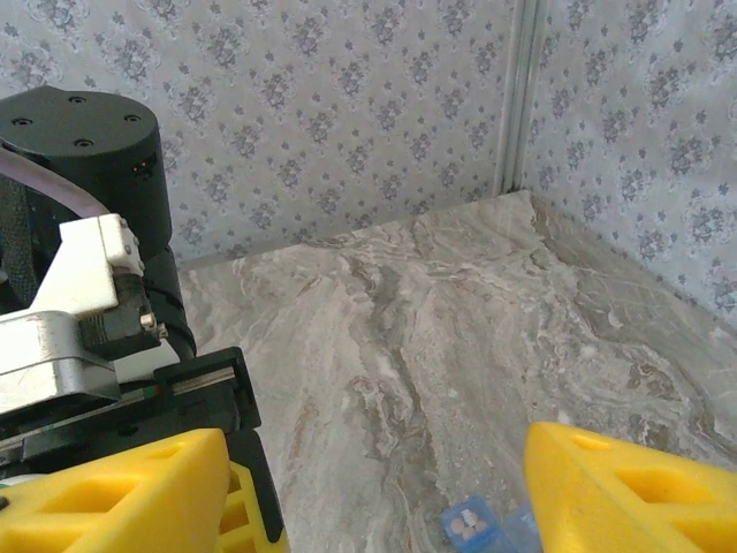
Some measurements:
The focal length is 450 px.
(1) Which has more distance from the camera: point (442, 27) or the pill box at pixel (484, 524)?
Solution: point (442, 27)
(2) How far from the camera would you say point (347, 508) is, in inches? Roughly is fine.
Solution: 16
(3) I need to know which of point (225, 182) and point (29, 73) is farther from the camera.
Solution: point (225, 182)
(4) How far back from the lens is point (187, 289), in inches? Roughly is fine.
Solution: 26
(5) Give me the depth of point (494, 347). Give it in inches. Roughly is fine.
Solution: 21
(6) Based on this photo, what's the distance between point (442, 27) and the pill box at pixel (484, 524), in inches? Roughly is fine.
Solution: 26
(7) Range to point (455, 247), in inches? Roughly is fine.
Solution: 28
